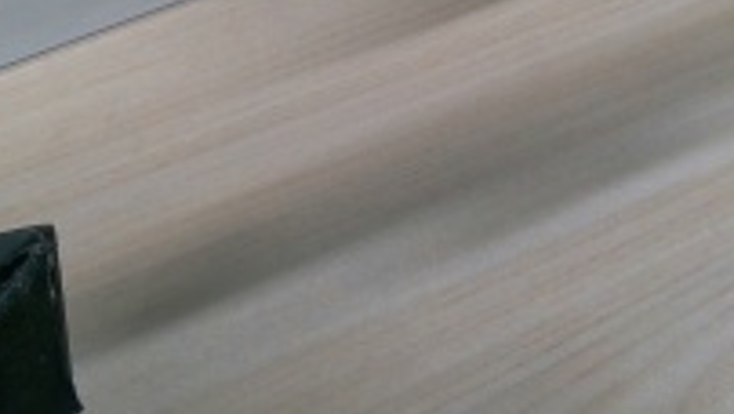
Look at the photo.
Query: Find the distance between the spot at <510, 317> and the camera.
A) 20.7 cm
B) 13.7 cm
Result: B) 13.7 cm
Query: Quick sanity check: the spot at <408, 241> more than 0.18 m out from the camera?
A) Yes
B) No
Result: B) No
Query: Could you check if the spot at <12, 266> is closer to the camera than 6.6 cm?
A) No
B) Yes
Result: A) No
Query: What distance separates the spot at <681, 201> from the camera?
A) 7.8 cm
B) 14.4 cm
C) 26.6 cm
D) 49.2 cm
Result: B) 14.4 cm
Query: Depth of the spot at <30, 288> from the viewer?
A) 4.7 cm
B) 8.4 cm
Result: B) 8.4 cm
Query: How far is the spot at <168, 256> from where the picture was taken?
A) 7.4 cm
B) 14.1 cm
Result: B) 14.1 cm
